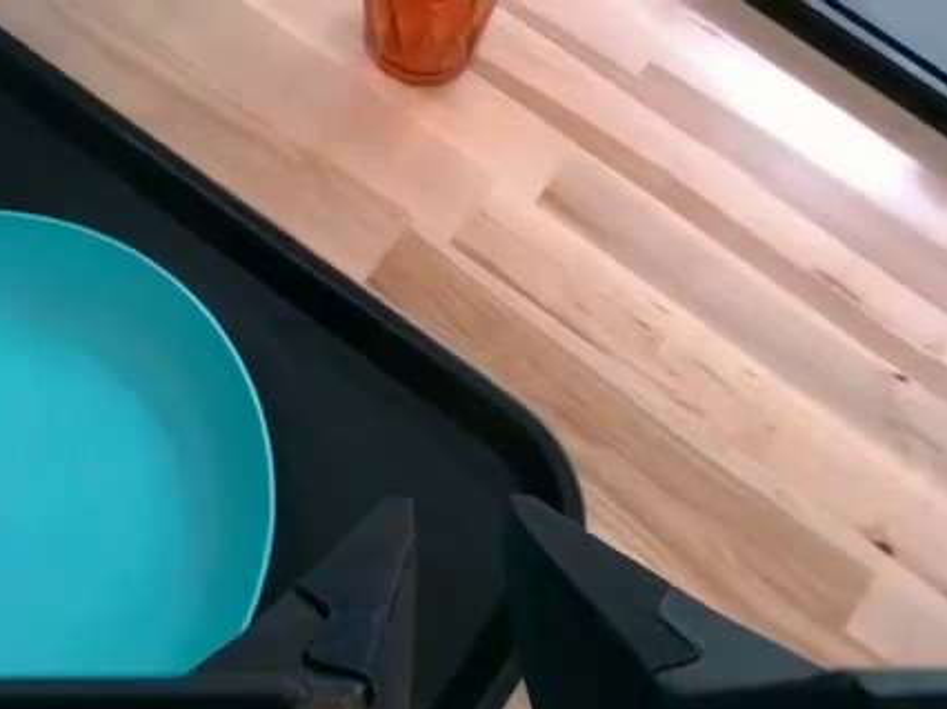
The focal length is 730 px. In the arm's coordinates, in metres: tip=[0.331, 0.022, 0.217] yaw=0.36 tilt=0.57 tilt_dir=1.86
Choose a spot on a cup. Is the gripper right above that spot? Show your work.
Cup: at (425, 34)
Where the gripper would land: (401, 545)
Gap right in the image ~ 0.010 m
Gap up in the image ~ 0.242 m
Image right, in the arm's axes = (cos(yaw), sin(yaw)) = (cos(0.36), sin(0.36)) = (0.936, 0.352)
Image up, in the arm's axes = (-sin(yaw), cos(yaw)) = (-0.352, 0.936)
Move = gap right * image right + gap up * image up = 0.010 * (0.936, 0.352) + 0.242 * (-0.352, 0.936) = (-0.076, 0.230) m
New position = tip + move = (0.331, 0.022) + (-0.076, 0.230) = (0.255, 0.252) m
Distance to move = sqrt((-0.076)**2 + 0.230**2) = 0.242 m
Lined up (within 0.02 m)? 0.242 >= 0.02, so no
